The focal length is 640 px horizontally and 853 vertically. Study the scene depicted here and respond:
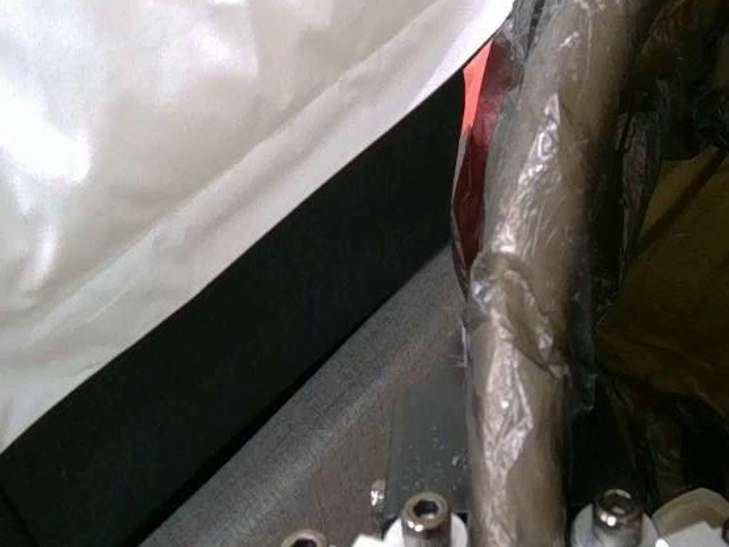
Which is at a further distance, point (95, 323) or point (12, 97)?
point (95, 323)

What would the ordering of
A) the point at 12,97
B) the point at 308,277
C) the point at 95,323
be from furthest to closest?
the point at 308,277 → the point at 95,323 → the point at 12,97

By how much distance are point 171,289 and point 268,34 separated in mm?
113

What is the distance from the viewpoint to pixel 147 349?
0.38m

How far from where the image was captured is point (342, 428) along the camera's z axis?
448mm

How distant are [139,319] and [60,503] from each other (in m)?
0.10

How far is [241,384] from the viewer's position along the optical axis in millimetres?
430

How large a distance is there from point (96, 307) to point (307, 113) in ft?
0.44

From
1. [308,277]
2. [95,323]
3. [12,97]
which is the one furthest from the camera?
[308,277]

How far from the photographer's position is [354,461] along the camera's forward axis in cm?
45.5

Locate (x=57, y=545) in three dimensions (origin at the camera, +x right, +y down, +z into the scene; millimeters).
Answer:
(-172, 115, 376)

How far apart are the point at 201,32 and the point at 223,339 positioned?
15.8 centimetres

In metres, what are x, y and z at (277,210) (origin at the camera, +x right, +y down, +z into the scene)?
(-0.050, -0.027, 0.386)

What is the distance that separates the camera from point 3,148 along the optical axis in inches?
9.65

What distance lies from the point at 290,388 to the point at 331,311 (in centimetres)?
5.0

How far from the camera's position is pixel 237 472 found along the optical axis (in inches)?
16.97

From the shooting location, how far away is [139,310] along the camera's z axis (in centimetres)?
34.5

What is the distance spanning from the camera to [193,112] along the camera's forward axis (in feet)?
1.04

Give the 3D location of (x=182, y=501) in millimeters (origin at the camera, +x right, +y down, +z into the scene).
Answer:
(-117, 112, 429)

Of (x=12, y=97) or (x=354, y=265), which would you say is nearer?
(x=12, y=97)

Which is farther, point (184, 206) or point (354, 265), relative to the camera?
point (354, 265)

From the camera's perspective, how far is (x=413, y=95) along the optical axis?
418mm

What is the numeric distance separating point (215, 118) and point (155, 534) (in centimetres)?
20.5
